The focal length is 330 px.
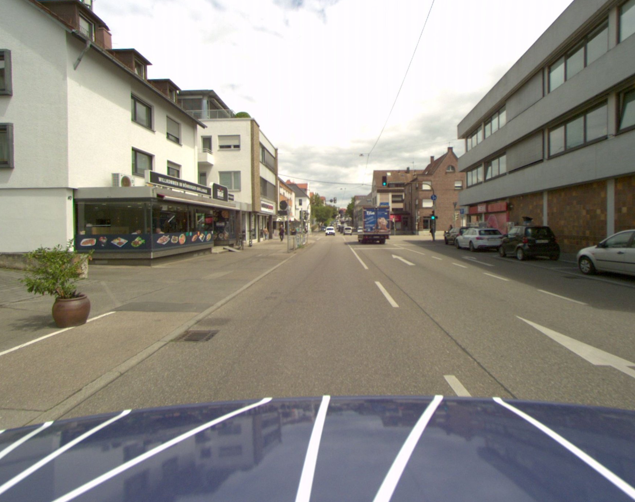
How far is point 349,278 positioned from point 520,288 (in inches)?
190

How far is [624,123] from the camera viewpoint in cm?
1328

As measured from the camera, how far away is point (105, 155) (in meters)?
14.3

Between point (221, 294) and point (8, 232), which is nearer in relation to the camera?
point (221, 294)

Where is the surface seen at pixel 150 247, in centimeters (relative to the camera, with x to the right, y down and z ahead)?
(-639, -16, 1294)

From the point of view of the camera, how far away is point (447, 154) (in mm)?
53207

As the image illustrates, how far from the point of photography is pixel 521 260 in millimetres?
14332

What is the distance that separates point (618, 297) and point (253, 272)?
10.6 meters

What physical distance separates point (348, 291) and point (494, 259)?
36.1 ft

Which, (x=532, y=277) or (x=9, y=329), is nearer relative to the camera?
(x=9, y=329)

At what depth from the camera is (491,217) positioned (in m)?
27.7

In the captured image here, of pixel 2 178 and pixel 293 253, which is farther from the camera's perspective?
pixel 293 253

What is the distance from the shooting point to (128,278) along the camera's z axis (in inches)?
439

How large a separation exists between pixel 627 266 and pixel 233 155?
26656mm

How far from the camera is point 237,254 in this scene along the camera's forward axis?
1982 centimetres

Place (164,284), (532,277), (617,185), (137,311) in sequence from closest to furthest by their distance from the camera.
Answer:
(137,311) → (164,284) → (532,277) → (617,185)

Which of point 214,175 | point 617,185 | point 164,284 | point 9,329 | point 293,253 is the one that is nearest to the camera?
point 9,329

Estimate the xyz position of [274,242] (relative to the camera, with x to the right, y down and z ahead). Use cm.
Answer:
(-419, -88, 3259)

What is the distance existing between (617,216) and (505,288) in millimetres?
9243

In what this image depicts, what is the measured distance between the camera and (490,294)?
8.11 metres

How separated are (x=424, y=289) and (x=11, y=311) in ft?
29.3

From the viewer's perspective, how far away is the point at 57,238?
12.7 m

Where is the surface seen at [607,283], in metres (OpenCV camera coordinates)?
(8.53, 0.94, 9.61)
